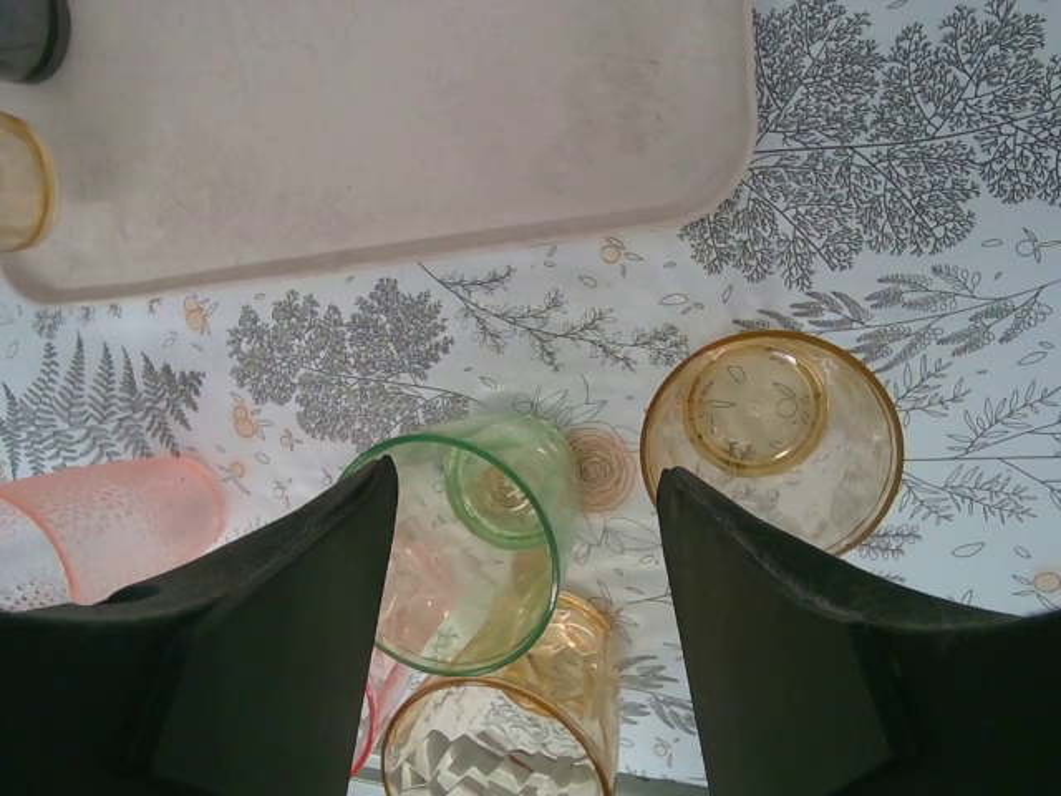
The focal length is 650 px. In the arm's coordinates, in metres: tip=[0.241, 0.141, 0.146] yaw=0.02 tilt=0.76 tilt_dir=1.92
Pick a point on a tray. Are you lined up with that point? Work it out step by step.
Tray: at (237, 140)
Going straight down, the gripper lands at: (623, 393)
Gap right in the picture ≈ -0.181 m
Gap up in the picture ≈ 0.112 m
Picture right, in the arm's axes = (cos(yaw), sin(yaw)) = (cos(0.02), sin(0.02)) = (1.000, 0.020)
Picture up, in the arm's axes = (-sin(yaw), cos(yaw)) = (-0.020, 1.000)
Move = gap right × picture right + gap up × picture up = -0.181 × (1.000, 0.020) + 0.112 × (-0.020, 1.000) = (-0.183, 0.108) m
New position = tip + move = (0.241, 0.141) + (-0.183, 0.108) = (0.058, 0.249) m
Length of the move = √((-0.183)² + 0.108²) = 0.212 m
Lined up (within 0.02 m)? 0.212 ≥ 0.02, so no
